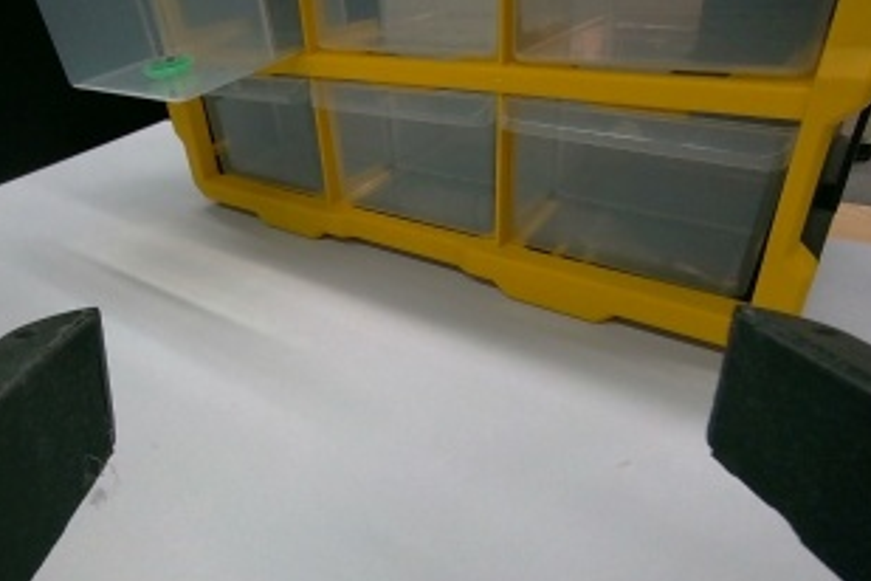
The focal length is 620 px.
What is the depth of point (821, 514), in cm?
7.5
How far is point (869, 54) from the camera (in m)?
0.192
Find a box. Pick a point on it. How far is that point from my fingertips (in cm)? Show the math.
Where the fingertips would meet: at (402, 323), depth: about 11.2 cm
Box: at (646, 187), depth: about 27.1 cm
Forward = object depth - fingertip depth = 27.1 - 11.2 = 15.9 cm
Right of the fingertips: about 12.1 cm
Down from the fingertips: about -5.1 cm
Straight-line distance = sqrt(forward^2 + right^2 + down^2) = sqrt(15.9^2 + 12.1^2 + (-5.1)^2) = 20.6 cm
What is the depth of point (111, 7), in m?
0.304
